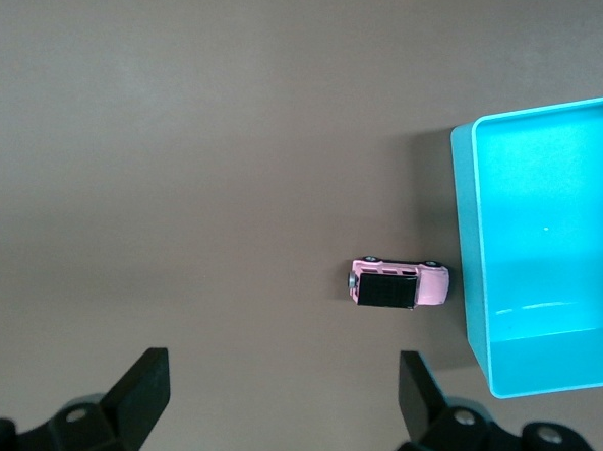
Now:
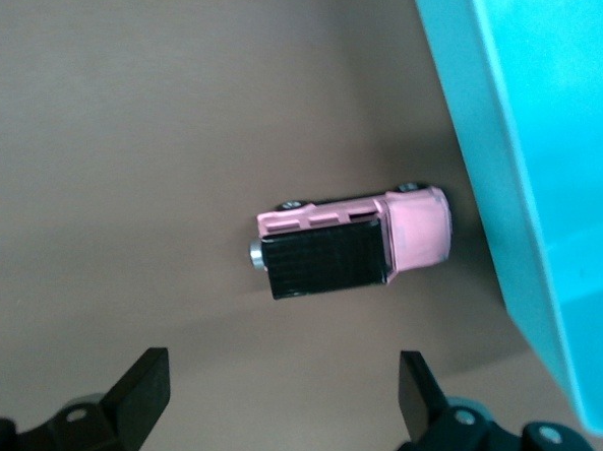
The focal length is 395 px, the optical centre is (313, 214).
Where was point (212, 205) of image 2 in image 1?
[328, 249]
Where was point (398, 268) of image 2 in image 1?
[418, 303]
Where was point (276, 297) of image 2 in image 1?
[358, 304]
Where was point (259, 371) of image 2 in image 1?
[325, 344]
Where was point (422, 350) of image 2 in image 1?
[419, 352]
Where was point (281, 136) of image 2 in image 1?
[374, 223]
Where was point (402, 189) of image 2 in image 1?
[428, 264]
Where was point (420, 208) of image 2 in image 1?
[435, 276]
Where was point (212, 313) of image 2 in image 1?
[310, 306]
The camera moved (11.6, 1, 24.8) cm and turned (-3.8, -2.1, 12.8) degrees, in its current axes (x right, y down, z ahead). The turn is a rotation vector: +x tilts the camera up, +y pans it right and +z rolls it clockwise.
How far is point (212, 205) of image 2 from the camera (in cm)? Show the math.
Same point in image 1: (328, 249)
Lens distortion: small
Corrected for the turn = (328, 249) rotated by (3.8, 2.1, -12.8) degrees = (347, 217)
Shift in x = 347 − 212 = 135 px
Pixels from centre = 347 − 313 = 34 px
Depth = (focal length × move right − pixels from centre × move ahead) / shift = (395 × 11.6 − 34 × 24.8) / 135 = (4582 − 843.2) / 135 = 3738.8 / 135 = 27.7 cm
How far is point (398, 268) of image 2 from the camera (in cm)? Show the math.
Same point in image 1: (418, 303)
Lens distortion: small
Corrected for the turn = (418, 303) rotated by (3.8, 2.1, -12.8) degrees = (447, 250)
Shift in x = 447 − 398 = 49 px
Pixels from centre = 447 − 313 = 134 px
Depth = (focal length × move right − pixels from centre × move ahead) / shift = (395 × 11.6 − 134 × 24.8) / 49 = (4582 − 3323.2) / 49 = 1258.8 / 49 = 25.7 cm
